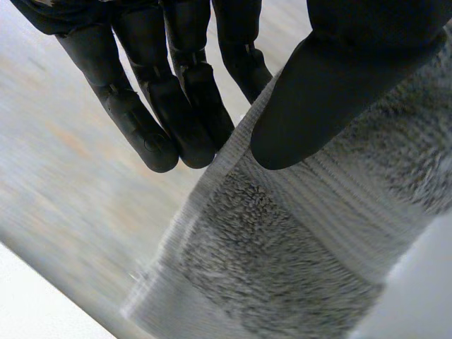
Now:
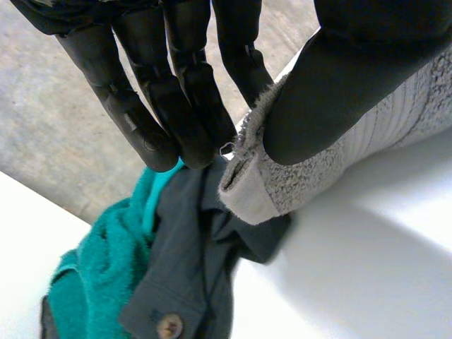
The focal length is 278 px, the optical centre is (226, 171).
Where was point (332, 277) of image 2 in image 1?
out of view
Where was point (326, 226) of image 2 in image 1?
out of view
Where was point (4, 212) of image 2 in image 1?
out of view
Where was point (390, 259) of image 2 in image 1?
out of view
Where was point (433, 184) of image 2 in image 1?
out of view
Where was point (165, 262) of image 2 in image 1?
out of view
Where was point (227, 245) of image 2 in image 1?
out of view
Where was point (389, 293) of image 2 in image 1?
out of view
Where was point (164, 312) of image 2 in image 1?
out of view
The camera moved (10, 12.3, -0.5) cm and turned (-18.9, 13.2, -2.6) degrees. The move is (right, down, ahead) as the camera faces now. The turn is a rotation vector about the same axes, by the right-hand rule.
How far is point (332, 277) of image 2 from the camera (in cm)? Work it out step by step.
Same point in image 1: out of view, so can't triangulate
Estimated depth ≈ 18.4 cm
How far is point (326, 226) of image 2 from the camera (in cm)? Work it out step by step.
Same point in image 1: out of view, so can't triangulate
Estimated depth ≈ 21.4 cm
